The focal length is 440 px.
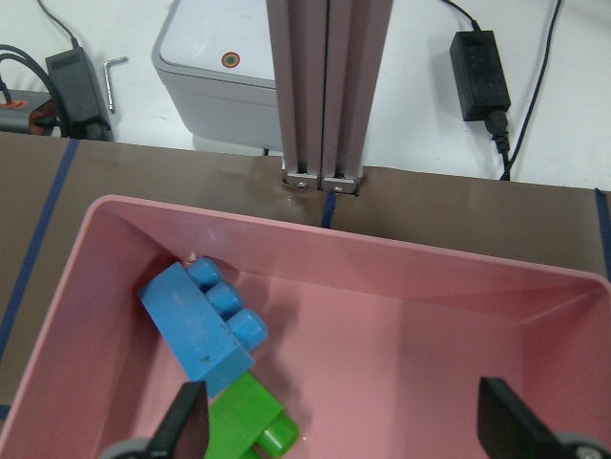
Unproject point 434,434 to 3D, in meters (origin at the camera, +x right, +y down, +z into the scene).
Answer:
(0.093, 0.149, 0.322)

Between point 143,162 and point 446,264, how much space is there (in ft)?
0.930

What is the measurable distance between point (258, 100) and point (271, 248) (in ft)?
0.531

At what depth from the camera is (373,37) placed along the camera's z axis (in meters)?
0.234

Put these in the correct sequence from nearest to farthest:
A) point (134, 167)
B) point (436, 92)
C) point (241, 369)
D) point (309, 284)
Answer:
point (241, 369) → point (309, 284) → point (134, 167) → point (436, 92)

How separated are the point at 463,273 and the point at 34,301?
1.101 feet

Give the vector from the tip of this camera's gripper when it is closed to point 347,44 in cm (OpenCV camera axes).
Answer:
(1.0, -15.8, 8.0)

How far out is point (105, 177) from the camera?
1.328ft

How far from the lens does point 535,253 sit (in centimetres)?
37.3

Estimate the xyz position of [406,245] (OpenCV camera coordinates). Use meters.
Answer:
(0.060, 0.010, 0.270)

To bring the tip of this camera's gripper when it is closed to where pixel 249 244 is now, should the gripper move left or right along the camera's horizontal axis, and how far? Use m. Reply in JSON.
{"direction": "left", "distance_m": 0.052}

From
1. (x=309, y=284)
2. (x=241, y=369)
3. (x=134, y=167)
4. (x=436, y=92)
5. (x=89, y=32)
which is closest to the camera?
(x=241, y=369)

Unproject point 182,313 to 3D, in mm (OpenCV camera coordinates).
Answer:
(-88, 59, 312)

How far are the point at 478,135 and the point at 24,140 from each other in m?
0.467

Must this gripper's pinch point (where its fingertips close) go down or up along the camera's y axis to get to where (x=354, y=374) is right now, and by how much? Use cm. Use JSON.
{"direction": "down", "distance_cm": 5.2}

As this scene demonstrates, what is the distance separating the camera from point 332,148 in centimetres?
33.2

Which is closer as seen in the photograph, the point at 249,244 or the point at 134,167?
the point at 249,244

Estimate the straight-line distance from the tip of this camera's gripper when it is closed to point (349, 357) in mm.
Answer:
188

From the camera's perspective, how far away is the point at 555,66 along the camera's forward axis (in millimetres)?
515

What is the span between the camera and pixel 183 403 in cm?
12.9

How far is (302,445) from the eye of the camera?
1.054 ft

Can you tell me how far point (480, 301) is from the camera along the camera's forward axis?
33.1cm

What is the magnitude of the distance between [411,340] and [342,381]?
63 mm

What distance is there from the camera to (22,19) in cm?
55.3

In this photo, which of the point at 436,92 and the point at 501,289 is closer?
the point at 501,289

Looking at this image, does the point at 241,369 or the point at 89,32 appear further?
the point at 89,32

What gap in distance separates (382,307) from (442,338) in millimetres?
52
